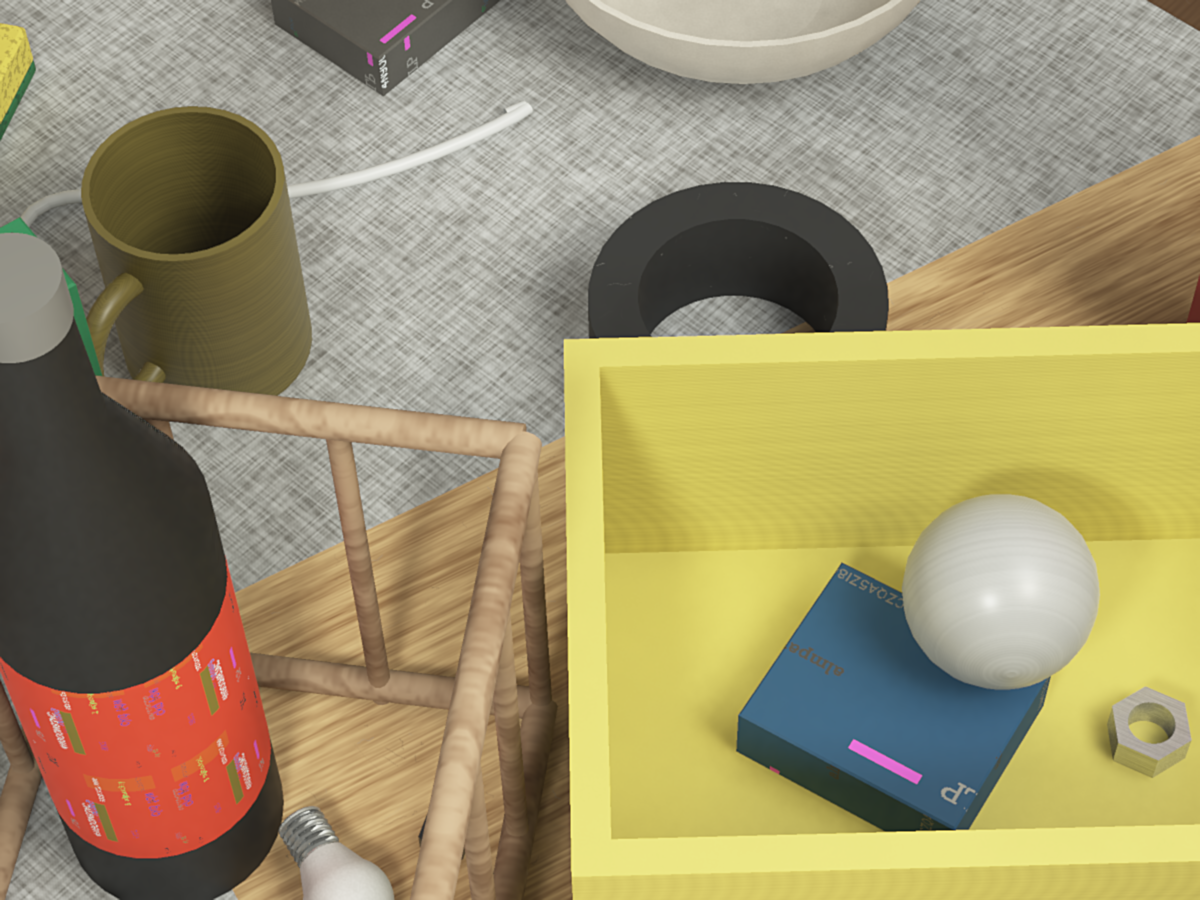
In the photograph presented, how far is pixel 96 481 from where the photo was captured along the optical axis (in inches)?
28.78

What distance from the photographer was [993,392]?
90.3cm

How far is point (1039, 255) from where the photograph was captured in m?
1.064

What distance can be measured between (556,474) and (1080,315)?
0.221 m

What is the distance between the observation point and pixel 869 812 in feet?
2.984

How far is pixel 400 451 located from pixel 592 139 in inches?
6.90

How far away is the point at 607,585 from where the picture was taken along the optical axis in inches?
38.35

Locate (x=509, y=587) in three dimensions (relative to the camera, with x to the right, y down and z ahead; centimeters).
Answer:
(-2.7, 4.0, 77.2)

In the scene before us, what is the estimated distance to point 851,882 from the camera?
2.577ft

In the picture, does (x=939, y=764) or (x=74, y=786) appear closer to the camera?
(x=74, y=786)

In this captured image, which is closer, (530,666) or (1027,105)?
(530,666)

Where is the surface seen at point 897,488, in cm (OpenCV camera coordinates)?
(10.8, 1.4, 95.0)

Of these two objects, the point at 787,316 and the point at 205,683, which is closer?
the point at 205,683

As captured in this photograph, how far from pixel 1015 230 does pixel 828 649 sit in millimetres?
235

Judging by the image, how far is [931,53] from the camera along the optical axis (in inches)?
44.44

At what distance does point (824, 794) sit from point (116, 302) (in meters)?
0.310

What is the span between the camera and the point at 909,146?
109.9 centimetres
